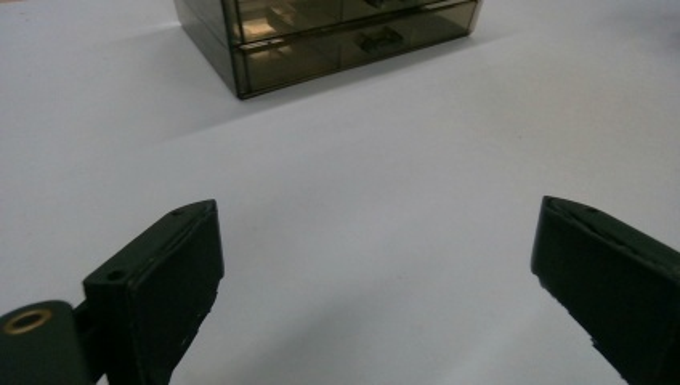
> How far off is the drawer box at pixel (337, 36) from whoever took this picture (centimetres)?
24.7
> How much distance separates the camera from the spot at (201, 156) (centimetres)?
20.1
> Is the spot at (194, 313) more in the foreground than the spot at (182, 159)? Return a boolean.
True
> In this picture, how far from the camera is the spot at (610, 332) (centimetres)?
7.2
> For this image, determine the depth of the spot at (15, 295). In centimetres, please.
14.2
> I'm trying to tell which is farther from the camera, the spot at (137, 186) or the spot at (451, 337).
spot at (137, 186)
